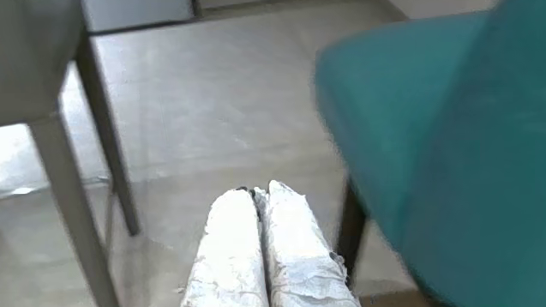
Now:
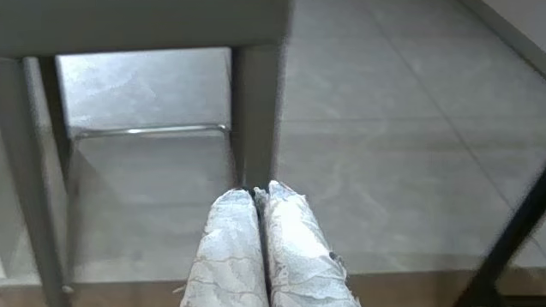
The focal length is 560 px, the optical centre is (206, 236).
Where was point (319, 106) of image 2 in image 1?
[230, 139]
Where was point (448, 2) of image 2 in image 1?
[373, 13]
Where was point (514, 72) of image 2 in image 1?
hidden
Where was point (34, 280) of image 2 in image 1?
out of view
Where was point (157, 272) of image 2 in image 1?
out of view
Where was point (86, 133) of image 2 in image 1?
out of view
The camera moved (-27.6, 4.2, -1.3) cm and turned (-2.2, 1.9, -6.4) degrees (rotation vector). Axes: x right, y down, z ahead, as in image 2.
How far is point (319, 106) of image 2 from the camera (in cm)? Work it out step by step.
In image 1: (230, 139)
Lens distortion: small
Corrected for the turn = (230, 139) rotated by (2.2, -1.9, 6.4) degrees = (223, 119)
Shift in x = 223 - 319 = -96 px
Pixels from centre = 223 - 206 = 17 px
Depth = (focal length * move right - pixels from centre * move ahead) / shift = (560 * (-27.6) - 17 * (-1.3)) / (-96) = (-15456 - (-22.1)) / (-96) = -15433.9 / (-96) = 160.8 cm
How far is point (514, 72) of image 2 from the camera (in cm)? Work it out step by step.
In image 1: hidden, so can't triangulate
Depth: about 176.6 cm
